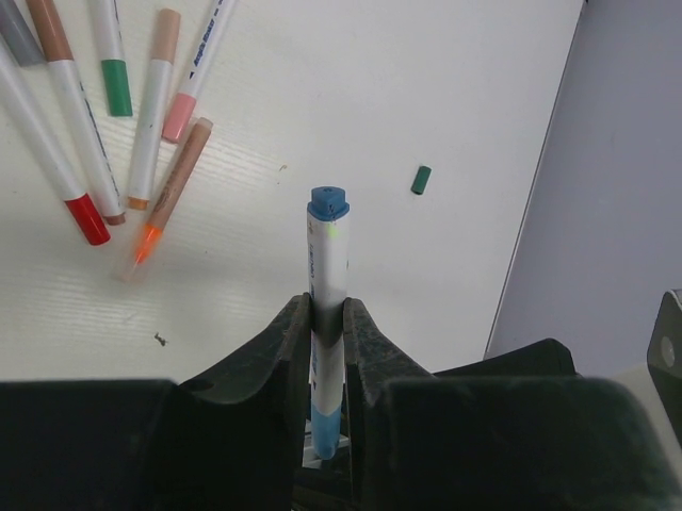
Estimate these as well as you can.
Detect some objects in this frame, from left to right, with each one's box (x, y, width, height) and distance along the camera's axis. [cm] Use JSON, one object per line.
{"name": "red marker", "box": [0, 44, 110, 201], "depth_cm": 21.4}
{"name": "brown marker", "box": [27, 0, 98, 226], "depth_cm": 22.7}
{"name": "green marker", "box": [88, 0, 45, 117], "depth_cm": 24.0}
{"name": "small dark green cap", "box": [101, 60, 32, 57], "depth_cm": 23.4}
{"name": "orange marker", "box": [120, 118, 93, 162], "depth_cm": 26.7}
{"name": "tan marker", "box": [128, 9, 52, 201], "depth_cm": 25.7}
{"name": "pink marker", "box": [162, 0, 75, 143], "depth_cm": 26.4}
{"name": "small dark green cap", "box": [411, 166, 21, 29], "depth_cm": 45.3}

